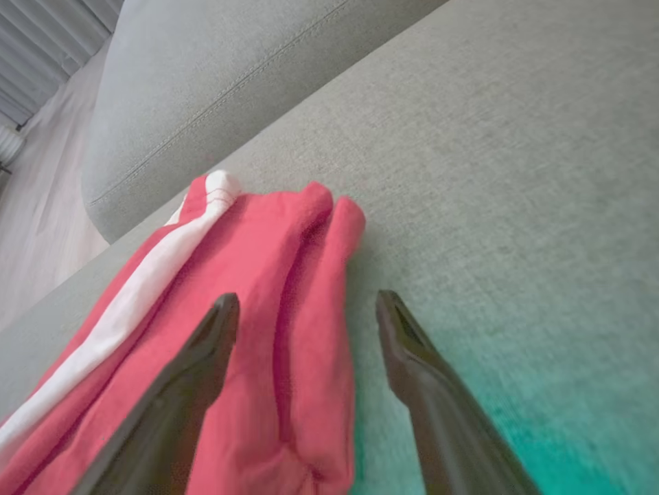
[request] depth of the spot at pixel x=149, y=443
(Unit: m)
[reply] Its depth is about 0.058 m.
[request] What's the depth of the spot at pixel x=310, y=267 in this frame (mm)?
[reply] Looks like 134 mm.
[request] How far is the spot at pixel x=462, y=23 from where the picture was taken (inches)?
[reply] Estimated at 7.8 in.
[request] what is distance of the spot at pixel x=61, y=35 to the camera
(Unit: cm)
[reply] Estimated at 268.0 cm.
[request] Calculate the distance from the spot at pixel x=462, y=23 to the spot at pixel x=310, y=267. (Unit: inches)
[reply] Somewhere around 6.6 in.
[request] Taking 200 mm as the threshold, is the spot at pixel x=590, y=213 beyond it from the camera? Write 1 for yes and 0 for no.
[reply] 0
